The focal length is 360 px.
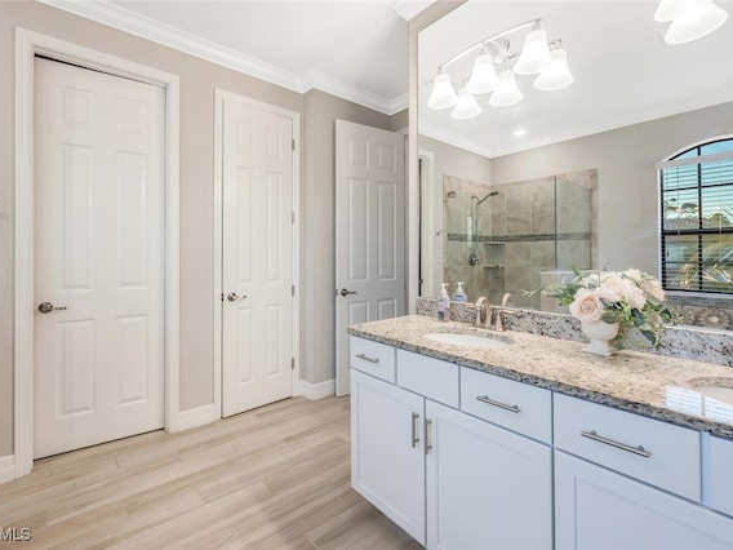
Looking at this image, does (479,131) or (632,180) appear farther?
(479,131)

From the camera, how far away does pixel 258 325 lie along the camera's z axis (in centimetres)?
285

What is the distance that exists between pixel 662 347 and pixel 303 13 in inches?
99.2

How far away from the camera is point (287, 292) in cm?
301

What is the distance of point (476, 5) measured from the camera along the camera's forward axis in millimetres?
1841

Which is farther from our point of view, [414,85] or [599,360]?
[414,85]

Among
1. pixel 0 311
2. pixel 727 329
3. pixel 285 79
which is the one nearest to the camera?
pixel 727 329

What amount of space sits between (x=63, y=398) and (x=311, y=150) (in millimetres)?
2440

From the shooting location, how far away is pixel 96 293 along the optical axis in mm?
2192

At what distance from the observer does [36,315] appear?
6.59ft

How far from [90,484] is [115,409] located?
1.69 feet

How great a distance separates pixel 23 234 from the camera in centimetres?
187

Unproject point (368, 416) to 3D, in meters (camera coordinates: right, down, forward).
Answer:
(0.01, 0.65, 1.64)

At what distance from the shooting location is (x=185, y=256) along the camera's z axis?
8.06 feet

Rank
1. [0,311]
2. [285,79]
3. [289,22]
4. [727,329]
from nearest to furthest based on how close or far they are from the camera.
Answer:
[727,329] < [0,311] < [289,22] < [285,79]

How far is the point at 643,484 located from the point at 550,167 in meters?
1.29

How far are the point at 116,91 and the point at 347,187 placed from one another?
1731 millimetres

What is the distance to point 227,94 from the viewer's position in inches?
104

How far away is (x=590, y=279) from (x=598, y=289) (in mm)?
110

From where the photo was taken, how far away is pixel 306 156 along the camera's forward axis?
3.05 meters

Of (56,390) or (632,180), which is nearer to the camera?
(632,180)

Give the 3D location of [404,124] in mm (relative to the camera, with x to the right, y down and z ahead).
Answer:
(366, -1468, 3491)

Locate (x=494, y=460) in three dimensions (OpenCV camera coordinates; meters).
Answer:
(0.41, 0.60, 1.16)
